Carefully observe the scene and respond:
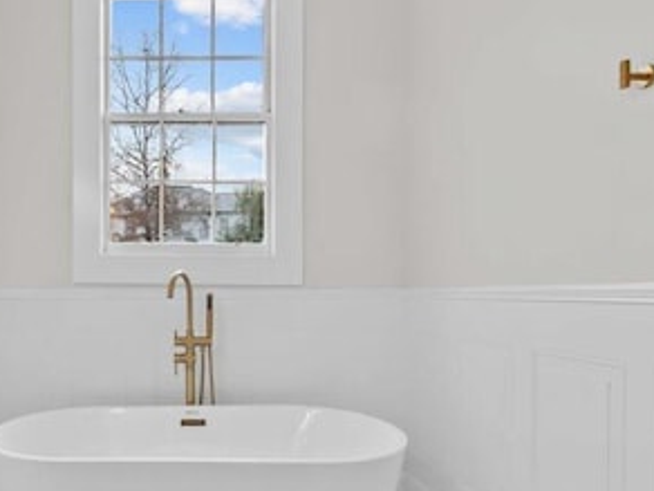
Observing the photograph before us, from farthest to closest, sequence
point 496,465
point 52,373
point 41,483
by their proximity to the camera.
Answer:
point 52,373 > point 496,465 > point 41,483

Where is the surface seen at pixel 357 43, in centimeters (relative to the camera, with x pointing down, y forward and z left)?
(-82, 324, -10)

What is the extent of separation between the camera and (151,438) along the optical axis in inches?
108

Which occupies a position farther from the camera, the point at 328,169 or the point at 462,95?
the point at 328,169

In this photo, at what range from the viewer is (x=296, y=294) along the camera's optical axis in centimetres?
313

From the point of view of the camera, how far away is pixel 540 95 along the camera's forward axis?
2.16 m

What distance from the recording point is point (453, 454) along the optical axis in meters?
2.70

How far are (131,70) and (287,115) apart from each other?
693 millimetres

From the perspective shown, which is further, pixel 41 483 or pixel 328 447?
pixel 328 447

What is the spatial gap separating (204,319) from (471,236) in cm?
109

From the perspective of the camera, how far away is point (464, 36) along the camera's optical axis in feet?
8.83

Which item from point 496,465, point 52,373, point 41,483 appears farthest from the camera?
point 52,373

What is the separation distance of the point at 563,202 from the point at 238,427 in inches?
55.7

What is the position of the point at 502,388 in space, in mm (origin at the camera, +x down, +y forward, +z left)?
(423, 2323, -497)

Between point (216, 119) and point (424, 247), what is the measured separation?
3.32 feet

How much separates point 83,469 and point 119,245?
1.38m

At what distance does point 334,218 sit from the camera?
318 centimetres

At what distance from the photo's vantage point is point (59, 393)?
2934 millimetres

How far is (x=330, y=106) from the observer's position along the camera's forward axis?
3203 millimetres

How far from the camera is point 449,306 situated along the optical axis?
2758mm

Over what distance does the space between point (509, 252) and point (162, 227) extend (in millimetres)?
1459

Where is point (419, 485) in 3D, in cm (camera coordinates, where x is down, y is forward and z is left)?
(93, 299, -35)

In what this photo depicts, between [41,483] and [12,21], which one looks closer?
[41,483]
